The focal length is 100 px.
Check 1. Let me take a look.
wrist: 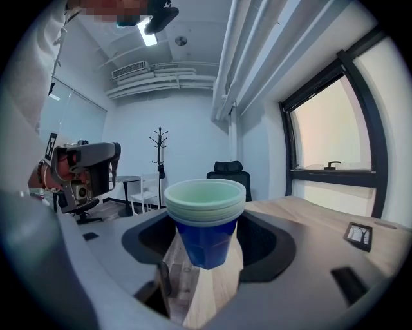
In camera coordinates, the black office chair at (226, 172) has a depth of 1.15 meters.
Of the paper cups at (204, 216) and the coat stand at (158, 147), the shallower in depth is the paper cups.
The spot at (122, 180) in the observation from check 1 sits 1.28 meters from the camera.
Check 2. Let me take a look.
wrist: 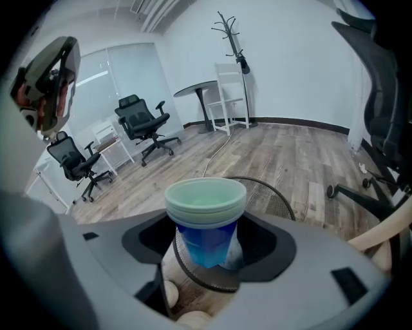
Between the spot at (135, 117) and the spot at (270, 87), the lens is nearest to the spot at (270, 87).
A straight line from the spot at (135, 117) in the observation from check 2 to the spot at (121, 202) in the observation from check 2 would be 1.25 meters long.
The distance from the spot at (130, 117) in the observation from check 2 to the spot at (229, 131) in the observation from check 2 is 1.49 meters.
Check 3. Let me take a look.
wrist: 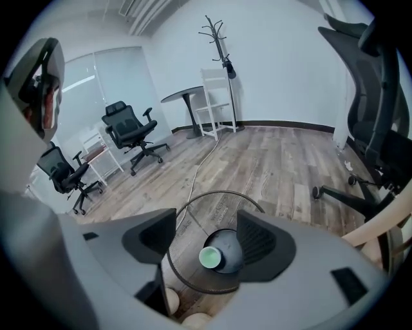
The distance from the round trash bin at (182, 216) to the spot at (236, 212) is 0.29 meters.
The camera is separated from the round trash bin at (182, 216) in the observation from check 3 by 0.50 meters.
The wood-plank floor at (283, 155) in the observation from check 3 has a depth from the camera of 0.71 meters.
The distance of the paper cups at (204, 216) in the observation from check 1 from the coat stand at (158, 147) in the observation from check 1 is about 2.00 meters.
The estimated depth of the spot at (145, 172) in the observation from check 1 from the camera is 1.91 meters.
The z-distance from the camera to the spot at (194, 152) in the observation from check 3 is 1.14 meters.
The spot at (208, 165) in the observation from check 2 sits 0.80 meters from the camera.
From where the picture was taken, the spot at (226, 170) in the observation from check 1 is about 1.17 meters away.
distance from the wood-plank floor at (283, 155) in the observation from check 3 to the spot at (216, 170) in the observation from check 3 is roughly 0.60 meters
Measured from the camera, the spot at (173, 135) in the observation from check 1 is 1.97 meters away.
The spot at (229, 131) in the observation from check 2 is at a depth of 1.20 meters.
